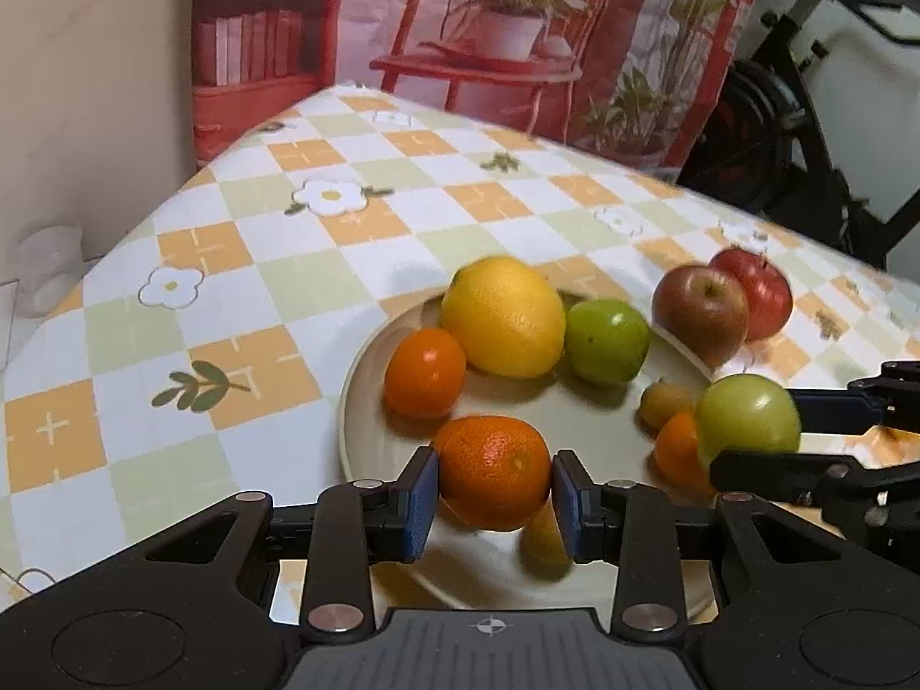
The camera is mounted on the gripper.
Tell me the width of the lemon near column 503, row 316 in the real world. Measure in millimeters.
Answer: 61
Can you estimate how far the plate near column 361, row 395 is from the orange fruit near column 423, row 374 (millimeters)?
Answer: 29
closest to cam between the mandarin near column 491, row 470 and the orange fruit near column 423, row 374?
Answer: mandarin
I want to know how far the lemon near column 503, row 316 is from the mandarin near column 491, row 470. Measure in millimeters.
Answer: 108
